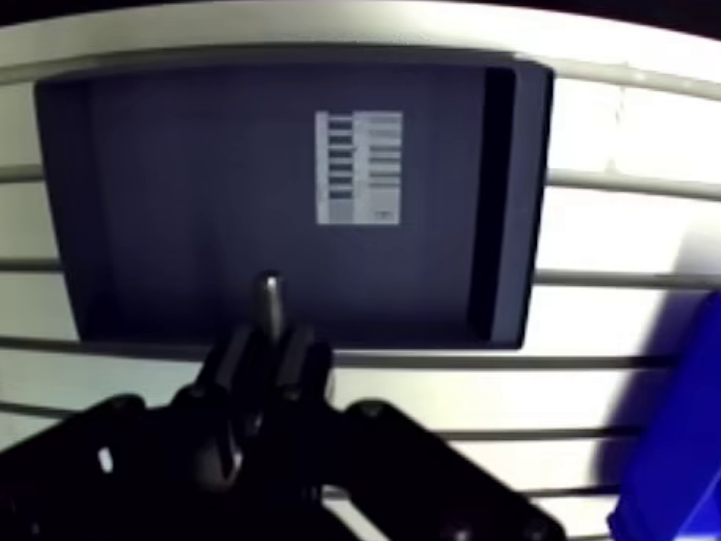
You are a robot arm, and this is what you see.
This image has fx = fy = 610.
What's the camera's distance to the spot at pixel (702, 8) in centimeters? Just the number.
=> 22.6
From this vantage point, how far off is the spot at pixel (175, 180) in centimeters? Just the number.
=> 25.7
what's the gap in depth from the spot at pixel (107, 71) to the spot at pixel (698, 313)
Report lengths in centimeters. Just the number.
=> 7.4
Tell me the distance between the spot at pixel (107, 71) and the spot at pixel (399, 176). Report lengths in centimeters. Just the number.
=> 12.9
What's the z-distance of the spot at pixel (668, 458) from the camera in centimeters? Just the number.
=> 28.7
